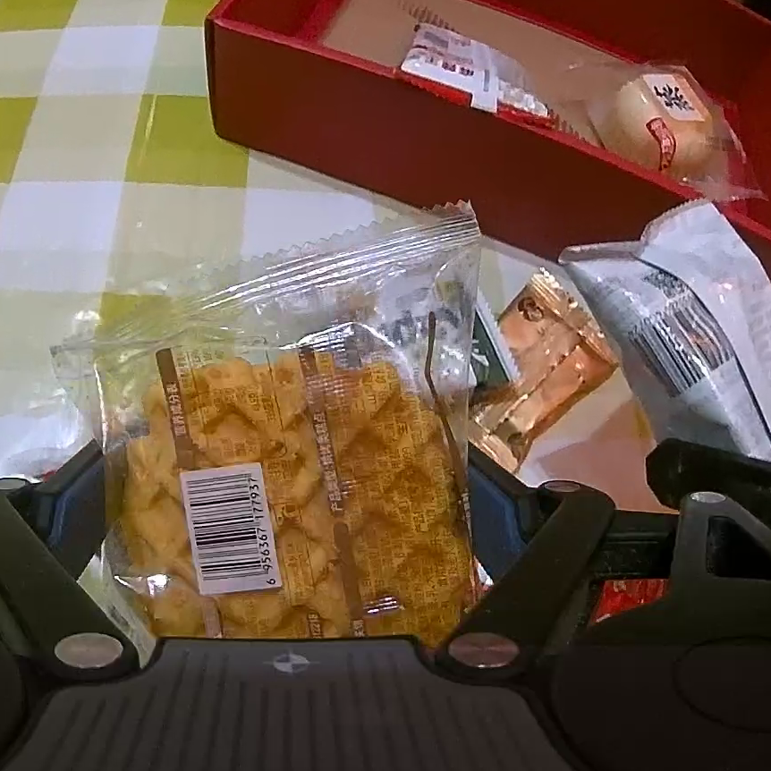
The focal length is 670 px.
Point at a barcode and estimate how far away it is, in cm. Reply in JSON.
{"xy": [224, 504], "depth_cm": 12.7}
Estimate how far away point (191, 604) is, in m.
0.122
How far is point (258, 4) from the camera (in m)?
0.276
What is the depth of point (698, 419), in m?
0.137
